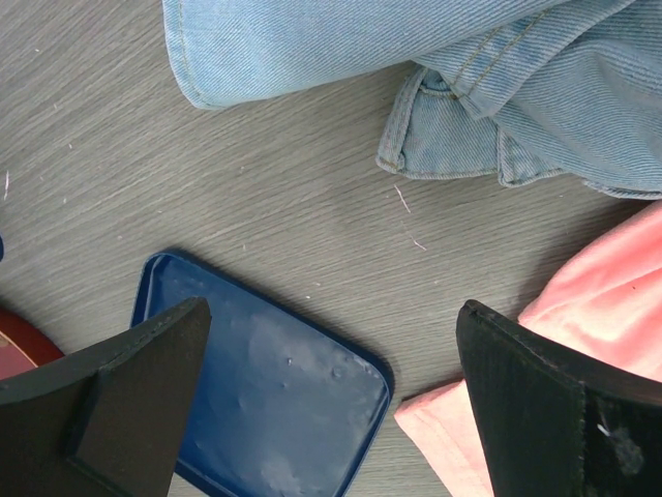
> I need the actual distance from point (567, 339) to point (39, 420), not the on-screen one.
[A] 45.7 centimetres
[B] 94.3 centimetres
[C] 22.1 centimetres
C
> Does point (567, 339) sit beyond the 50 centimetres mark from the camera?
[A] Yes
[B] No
B
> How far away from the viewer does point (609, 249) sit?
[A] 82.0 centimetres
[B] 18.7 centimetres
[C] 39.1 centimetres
B
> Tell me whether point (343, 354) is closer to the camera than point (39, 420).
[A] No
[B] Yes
A
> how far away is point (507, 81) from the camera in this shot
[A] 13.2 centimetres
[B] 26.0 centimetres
A
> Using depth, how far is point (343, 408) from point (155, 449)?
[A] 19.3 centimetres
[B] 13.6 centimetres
A
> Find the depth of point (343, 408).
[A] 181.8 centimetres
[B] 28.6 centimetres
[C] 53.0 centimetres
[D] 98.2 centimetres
B
